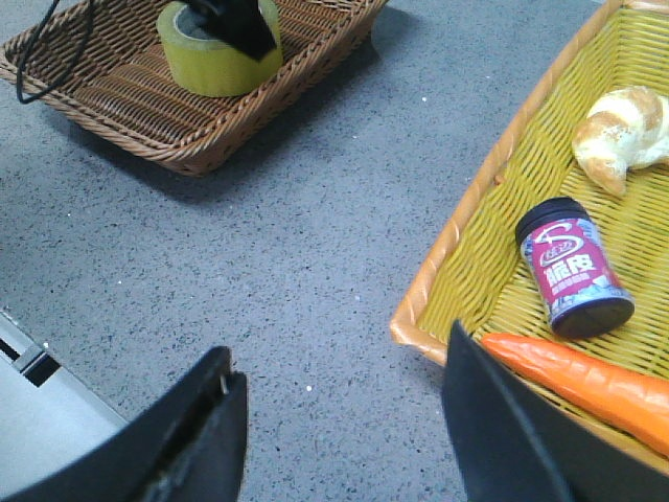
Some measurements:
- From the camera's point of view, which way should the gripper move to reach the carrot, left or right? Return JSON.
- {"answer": "right"}
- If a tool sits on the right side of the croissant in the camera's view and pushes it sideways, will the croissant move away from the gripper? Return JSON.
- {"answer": "no"}
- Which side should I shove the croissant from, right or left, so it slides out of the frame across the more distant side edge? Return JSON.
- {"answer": "right"}
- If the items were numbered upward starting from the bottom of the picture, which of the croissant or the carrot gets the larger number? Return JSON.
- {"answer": "the croissant"}
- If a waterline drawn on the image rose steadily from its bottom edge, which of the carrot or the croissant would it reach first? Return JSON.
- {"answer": "the carrot"}
